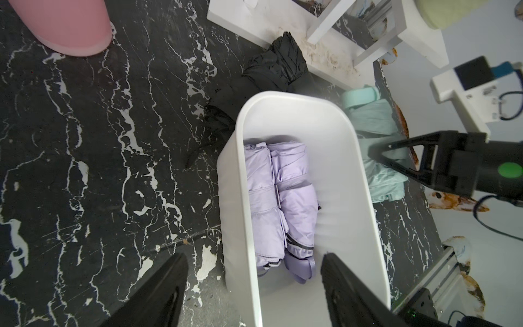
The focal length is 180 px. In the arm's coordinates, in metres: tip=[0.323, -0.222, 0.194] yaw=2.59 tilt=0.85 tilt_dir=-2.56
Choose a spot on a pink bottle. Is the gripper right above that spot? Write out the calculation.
Pink bottle: pixel (69, 25)
Spot straight below the gripper: (198, 234)
Offset right in the image ≈ -0.160 m
Offset up in the image ≈ 0.208 m
Image right, in the arm's axes = (cos(yaw), sin(yaw)) = (cos(2.59), sin(2.59)) = (-0.852, 0.524)
Image up, in the arm's axes = (-sin(yaw), cos(yaw)) = (-0.524, -0.852)
Move = offset right × image right + offset up × image up = -0.160 × (-0.852, 0.524) + 0.208 × (-0.524, -0.852) = (0.027, -0.261) m
New position = tip + move = (0.323, -0.222) + (0.027, -0.261) = (0.350, -0.483) m
Distance to move = √(0.027² + (-0.261)²) = 0.262 m
Lined up (within 0.02 m)? 0.262 ≥ 0.02, so no
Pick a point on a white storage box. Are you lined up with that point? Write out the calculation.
White storage box: pixel (276, 117)
Spot straight below the gripper: (198, 234)
Offset right in the image ≈ 0.065 m
Offset up in the image ≈ 0.131 m
Image right, in the arm's axes = (cos(yaw), sin(yaw)) = (cos(2.59), sin(2.59)) = (-0.852, 0.524)
Image up, in the arm's axes = (-sin(yaw), cos(yaw)) = (-0.524, -0.852)
Move = offset right × image right + offset up × image up = 0.065 × (-0.852, 0.524) + 0.131 × (-0.524, -0.852) = (-0.124, -0.078) m
New position = tip + move = (0.323, -0.222) + (-0.124, -0.078) = (0.199, -0.300) m
Distance to move = √((-0.124)² + (-0.078)²) = 0.146 m
Lined up (within 0.02 m)? 0.146 ≥ 0.02, so no
